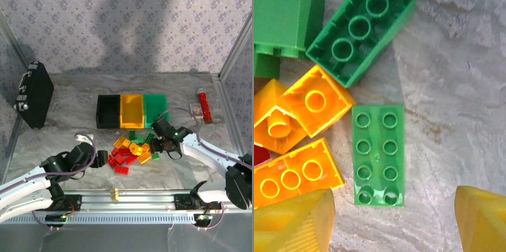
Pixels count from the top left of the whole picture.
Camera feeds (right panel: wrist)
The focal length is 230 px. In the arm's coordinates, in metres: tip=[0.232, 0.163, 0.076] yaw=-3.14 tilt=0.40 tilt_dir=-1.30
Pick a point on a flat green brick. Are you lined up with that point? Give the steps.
Flat green brick: at (378, 154)
Where the gripper would land: (403, 166)
Error right in the image ≈ -0.014 m
Error up in the image ≈ 0.008 m
Image right, in the arm's axes = (cos(yaw), sin(yaw)) = (cos(-3.14), sin(-3.14)) = (-1.000, -0.002)
Image up, in the arm's axes = (-sin(yaw), cos(yaw)) = (0.002, -1.000)
Move = error right × image right + error up × image up = -0.014 × (-1.000, -0.002) + 0.008 × (0.002, -1.000) = (0.014, -0.008) m
Goal = tip + move = (0.232, 0.163) + (0.014, -0.008) = (0.246, 0.155) m
Distance to move = √(0.014² + (-0.008)²) = 0.016 m
Lined up (within 0.02 m)? 0.016 < 0.02, so yes
